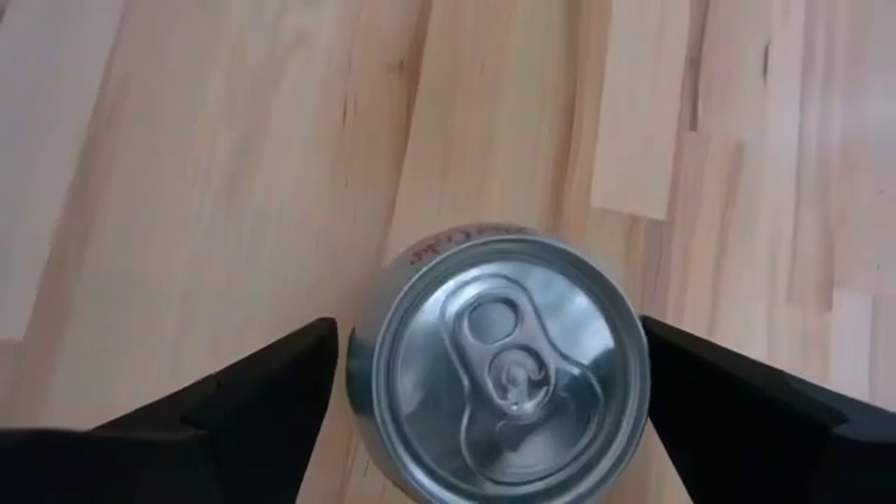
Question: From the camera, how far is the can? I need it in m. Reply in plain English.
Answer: 0.085m from the camera.

